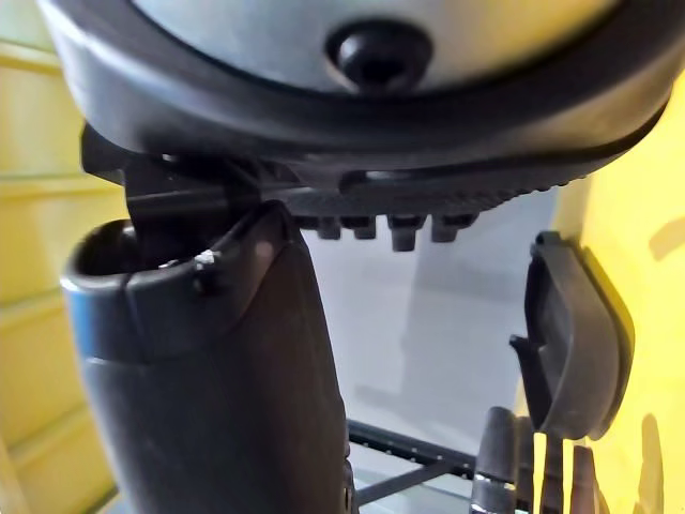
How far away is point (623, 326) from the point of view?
20.6cm

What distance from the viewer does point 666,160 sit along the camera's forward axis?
0.195 m

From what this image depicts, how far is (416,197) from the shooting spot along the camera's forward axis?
3.07 inches

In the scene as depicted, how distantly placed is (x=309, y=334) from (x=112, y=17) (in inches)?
2.51

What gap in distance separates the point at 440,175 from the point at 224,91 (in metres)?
0.041

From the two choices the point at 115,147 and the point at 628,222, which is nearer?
the point at 115,147

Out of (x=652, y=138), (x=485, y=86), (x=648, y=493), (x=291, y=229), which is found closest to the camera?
(x=485, y=86)

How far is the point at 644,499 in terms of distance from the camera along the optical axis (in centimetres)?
15.3

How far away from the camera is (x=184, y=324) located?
2.03 inches

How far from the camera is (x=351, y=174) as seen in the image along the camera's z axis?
67 millimetres

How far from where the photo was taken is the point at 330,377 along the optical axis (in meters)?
0.078

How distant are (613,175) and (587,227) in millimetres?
50

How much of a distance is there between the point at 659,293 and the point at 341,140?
8.40 inches

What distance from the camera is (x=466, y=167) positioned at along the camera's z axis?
6.2 cm

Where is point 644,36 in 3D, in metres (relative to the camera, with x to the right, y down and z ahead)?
(0.043, -0.033, 0.046)

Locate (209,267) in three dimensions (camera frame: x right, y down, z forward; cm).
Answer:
(-2.3, 0.1, 5.2)

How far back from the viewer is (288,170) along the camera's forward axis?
6.8 centimetres

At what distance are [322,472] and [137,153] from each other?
0.076 meters

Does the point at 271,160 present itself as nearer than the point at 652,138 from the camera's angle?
Yes

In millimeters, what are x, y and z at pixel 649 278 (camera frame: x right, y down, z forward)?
(174, 9, 188)

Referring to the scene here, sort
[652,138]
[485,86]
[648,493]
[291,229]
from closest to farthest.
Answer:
[485,86], [291,229], [648,493], [652,138]

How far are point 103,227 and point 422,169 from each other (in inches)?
2.49

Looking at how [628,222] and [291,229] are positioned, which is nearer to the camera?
[291,229]
